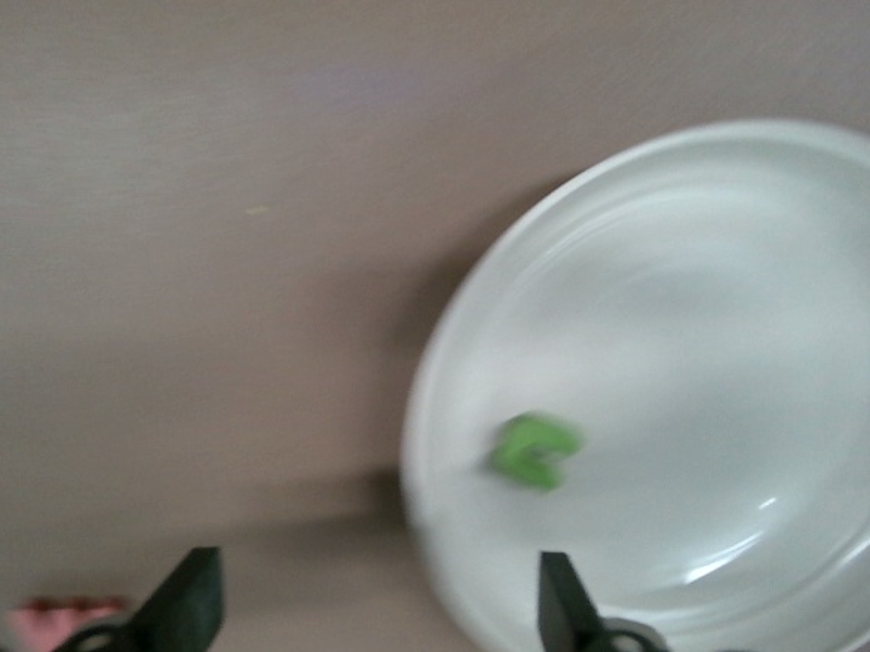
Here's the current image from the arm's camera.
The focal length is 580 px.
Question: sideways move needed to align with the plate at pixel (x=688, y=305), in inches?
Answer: About 4.0in to the right, I think.

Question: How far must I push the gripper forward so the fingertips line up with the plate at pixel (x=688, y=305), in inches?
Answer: 1.4in in the pointing direction.

